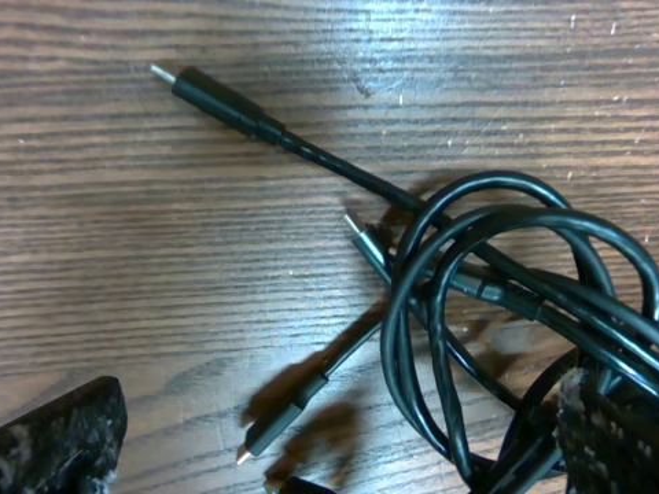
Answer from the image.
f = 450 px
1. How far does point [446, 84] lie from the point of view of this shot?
12.7 cm
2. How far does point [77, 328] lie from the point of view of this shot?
14.5 cm
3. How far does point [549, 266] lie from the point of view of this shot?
14.8 cm
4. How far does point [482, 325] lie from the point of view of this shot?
15.3 cm
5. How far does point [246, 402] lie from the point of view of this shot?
15.7 cm
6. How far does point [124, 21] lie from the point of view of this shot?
11.8 cm
